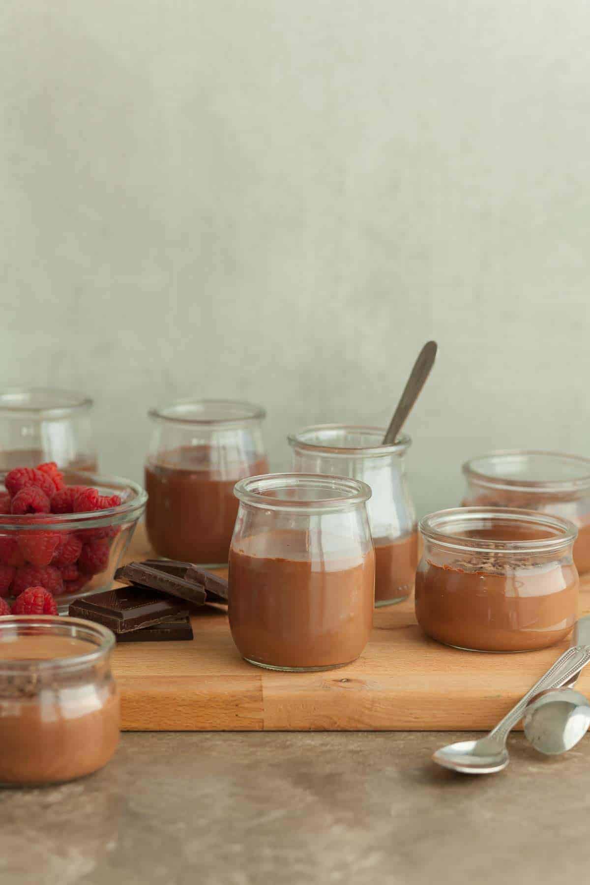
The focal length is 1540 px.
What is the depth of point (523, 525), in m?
0.760
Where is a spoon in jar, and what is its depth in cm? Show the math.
Position in the image: (411, 390)
Endpoints: (387, 444), (434, 340)
Size in pixels = √((434 − 387)² + (444 − 340)²) = 114 px
True size ≈ 5.8 cm
Distance from the camera = focal length × true size ÷ size in pixels = 1540 × 5.8 ÷ 114 = 78.4 cm
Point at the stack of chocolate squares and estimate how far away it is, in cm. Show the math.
Position in the image: (152, 600)
Endpoints: (73, 616), (226, 584)
Size in pixels = √((226 − 73)² + (616 − 584)²) = 156 px
True size ≈ 7.4 cm
Distance from the camera = focal length × true size ÷ size in pixels = 1540 × 7.4 ÷ 156 = 73.1 cm
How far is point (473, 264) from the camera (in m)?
0.898
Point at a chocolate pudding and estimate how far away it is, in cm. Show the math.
Position in the image: (497, 595)
Endpoints: (416, 595), (576, 595)
Size in pixels = 576 − 416 = 160 px
True size ≈ 7.4 cm
Distance from the camera = focal length × true size ÷ size in pixels = 1540 × 7.4 ÷ 160 = 71.2 cm
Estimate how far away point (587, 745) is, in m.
0.655
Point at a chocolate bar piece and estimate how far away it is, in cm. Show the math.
Position in the image: (128, 608)
Endpoints: (70, 609), (186, 608)
Size in pixels = √((186 − 70)² + (609 − 608)²) = 116 px
True size ≈ 5.4 cm
Distance from the camera = focal length × true size ÷ size in pixels = 1540 × 5.4 ÷ 116 = 71.7 cm
